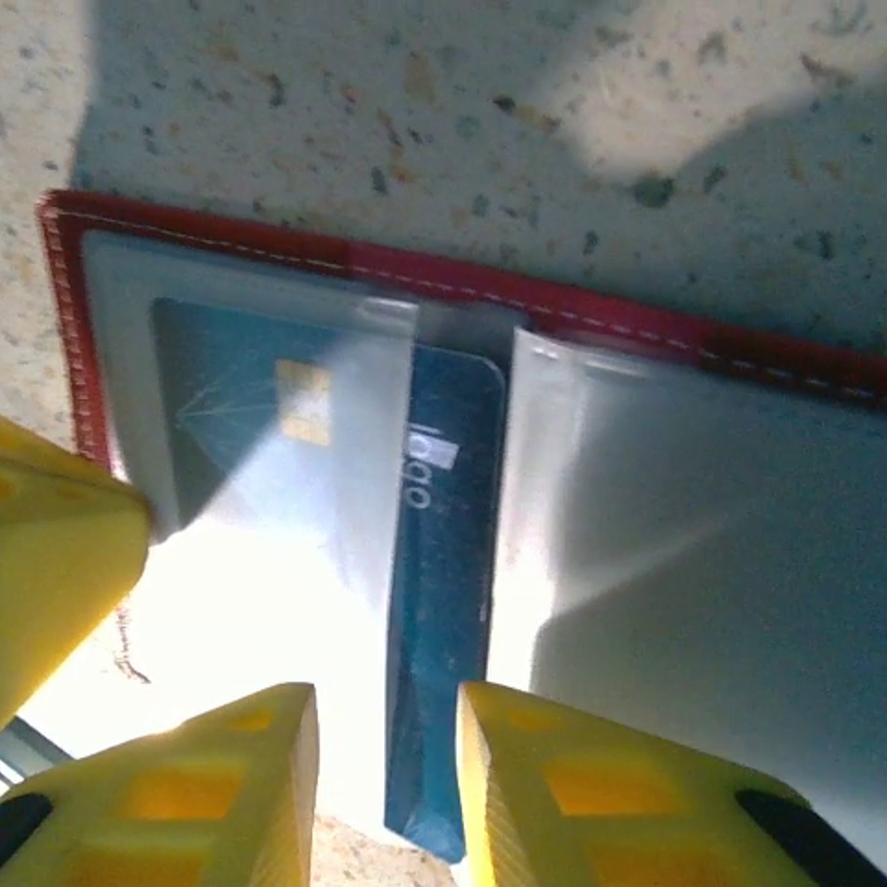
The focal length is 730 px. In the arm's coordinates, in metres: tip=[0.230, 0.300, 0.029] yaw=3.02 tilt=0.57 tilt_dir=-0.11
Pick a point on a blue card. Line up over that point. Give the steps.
Blue card: pixel (446, 555)
Spot straight below the gripper: (429, 667)
Gap right in the image ≈ 0.002 m
Gap up in the image ≈ 0.020 m
Image right, in the arm's axes = (cos(yaw), sin(yaw)) = (cos(3.02), sin(3.02)) = (-0.993, 0.121)
Image up, in the arm's axes = (-sin(yaw), cos(yaw)) = (-0.121, -0.993)
Move = gap right × image right + gap up × image up = 0.002 × (-0.993, 0.121) + 0.020 × (-0.121, -0.993) = (-0.004, -0.020) m
New position = tip + move = (0.230, 0.300) + (-0.004, -0.020) = (0.226, 0.280) m
Length of the move = √((-0.004)² + (-0.020)²) = 0.02040 m
Lined up before moving (within 0.02 m)? 0.02040 ≥ 0.02, so no
